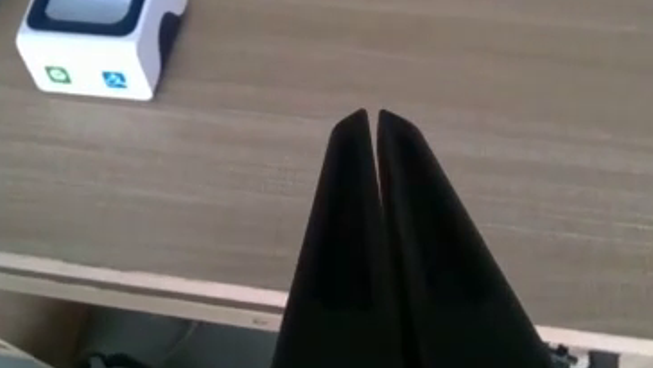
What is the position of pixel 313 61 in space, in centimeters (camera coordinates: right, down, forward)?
(-1.0, -10.1, 48.4)

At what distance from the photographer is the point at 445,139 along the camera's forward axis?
44.6cm

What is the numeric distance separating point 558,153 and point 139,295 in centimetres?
33.0

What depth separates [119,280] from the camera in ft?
1.336

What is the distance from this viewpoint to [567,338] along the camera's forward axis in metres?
0.385

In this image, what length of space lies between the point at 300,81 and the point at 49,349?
0.804m

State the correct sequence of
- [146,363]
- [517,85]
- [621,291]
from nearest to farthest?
[621,291], [517,85], [146,363]

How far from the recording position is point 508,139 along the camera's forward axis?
1.462ft

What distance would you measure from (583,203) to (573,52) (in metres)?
0.144

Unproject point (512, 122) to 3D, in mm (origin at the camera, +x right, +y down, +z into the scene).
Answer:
(144, -47, 453)

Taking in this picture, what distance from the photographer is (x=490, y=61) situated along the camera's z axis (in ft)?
1.589

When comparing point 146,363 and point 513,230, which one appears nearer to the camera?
point 513,230

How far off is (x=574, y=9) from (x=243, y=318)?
15.27 inches

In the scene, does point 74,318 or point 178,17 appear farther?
point 74,318

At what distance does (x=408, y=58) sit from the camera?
0.485 m

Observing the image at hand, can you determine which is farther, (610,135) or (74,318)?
(74,318)

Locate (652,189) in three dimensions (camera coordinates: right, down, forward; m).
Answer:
(0.235, 0.004, 0.425)

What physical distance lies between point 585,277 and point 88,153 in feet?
1.189

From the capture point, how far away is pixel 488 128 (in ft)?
1.481

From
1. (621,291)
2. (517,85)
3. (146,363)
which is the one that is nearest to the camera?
(621,291)

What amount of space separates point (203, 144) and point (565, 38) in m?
0.316

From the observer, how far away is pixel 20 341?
0.941 m

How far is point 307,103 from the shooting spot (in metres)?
0.462
